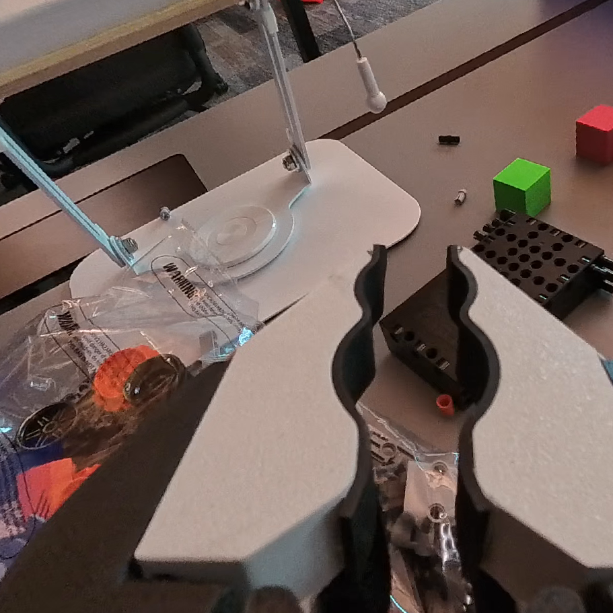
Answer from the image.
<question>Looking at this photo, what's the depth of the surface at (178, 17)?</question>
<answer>~26.4 cm.</answer>
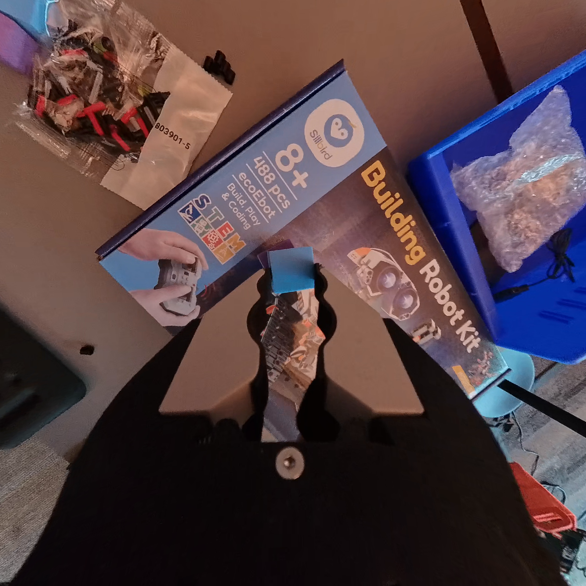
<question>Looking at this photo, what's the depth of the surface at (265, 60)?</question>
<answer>~21.4 cm.</answer>
